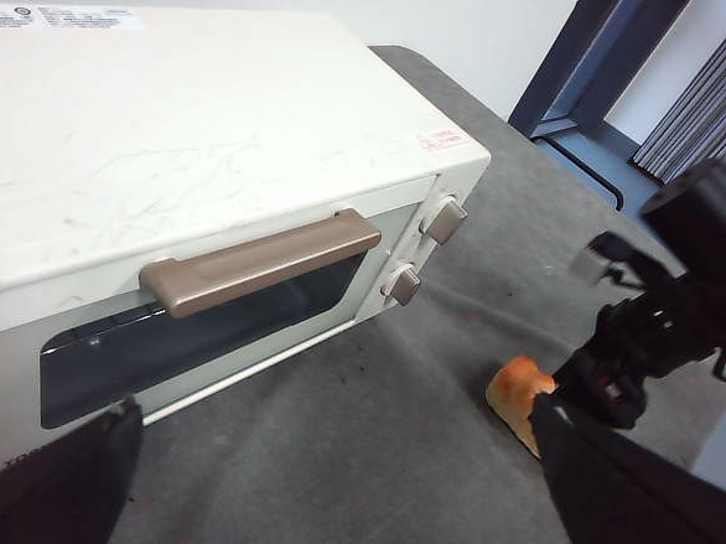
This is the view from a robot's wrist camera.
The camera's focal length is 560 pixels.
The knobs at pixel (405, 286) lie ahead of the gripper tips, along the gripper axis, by 0.333 m.
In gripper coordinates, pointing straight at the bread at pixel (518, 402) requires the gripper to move down.
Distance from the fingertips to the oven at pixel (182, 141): 0.217 m.
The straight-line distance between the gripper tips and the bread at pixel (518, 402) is 0.409 m.
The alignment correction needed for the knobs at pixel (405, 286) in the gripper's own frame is 0.055 m to the right and 0.102 m down.
